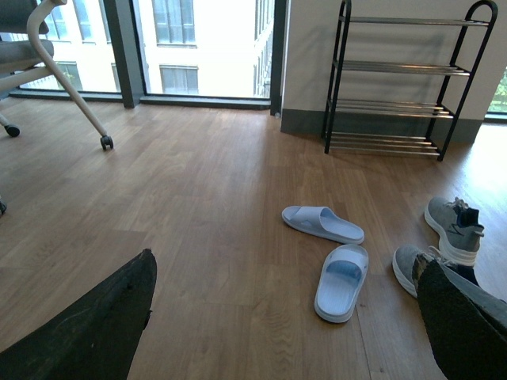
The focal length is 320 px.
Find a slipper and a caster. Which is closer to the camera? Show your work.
Slipper: pixel (319, 222), depth ≈ 83.9 cm
Caster: pixel (106, 140), depth ≈ 134.6 cm
Compare the depths: 83.9 < 134.6
Closer: slipper
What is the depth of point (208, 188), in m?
1.087
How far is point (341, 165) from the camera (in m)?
1.211
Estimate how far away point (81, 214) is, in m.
0.964
